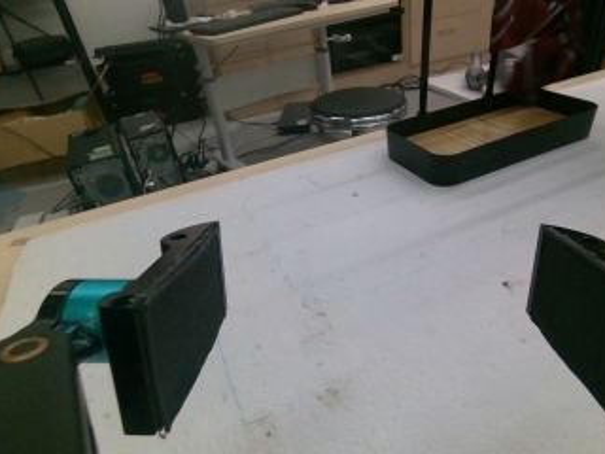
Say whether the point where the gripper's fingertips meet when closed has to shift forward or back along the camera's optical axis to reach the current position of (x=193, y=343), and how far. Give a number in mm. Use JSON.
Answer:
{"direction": "back", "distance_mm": 24}

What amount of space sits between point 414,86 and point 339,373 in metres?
2.84

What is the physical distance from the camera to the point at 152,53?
2472 mm

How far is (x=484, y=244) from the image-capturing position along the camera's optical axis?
0.921 ft

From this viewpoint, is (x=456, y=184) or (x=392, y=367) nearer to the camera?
(x=392, y=367)

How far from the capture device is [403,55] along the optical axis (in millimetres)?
2833

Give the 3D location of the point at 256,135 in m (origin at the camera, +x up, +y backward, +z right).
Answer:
(0.531, -2.410, -0.262)

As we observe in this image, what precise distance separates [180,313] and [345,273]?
206 mm

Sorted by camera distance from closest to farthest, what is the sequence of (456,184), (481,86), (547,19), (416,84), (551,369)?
(551,369) < (456,184) < (547,19) < (481,86) < (416,84)

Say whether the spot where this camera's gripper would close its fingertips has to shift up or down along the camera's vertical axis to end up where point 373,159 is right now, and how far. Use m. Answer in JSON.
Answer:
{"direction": "up", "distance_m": 0.077}

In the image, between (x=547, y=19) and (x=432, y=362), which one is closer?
(x=432, y=362)

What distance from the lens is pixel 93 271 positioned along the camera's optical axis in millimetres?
331

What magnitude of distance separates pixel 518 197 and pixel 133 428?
0.33 metres

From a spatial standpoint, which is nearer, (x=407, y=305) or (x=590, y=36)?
(x=407, y=305)

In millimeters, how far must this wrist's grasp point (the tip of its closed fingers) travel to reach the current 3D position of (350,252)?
187

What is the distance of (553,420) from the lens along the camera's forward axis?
17.3cm

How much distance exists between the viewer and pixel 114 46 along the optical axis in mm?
2535

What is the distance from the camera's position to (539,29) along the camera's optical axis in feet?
1.26

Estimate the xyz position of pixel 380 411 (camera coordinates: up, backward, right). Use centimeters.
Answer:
(-8.8, -19.3, 3.8)

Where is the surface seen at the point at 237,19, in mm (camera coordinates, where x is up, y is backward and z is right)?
(731, -1467, -227)

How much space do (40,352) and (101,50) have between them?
2.91 m

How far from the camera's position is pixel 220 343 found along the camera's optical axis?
0.811 ft

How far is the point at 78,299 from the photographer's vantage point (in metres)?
0.08

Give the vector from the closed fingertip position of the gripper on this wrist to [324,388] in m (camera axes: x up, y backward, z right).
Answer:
(-0.075, -0.096, -0.008)

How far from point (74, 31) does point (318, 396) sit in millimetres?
2821

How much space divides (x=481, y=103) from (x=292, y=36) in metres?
2.21

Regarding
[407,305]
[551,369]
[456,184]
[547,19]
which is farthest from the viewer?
[547,19]
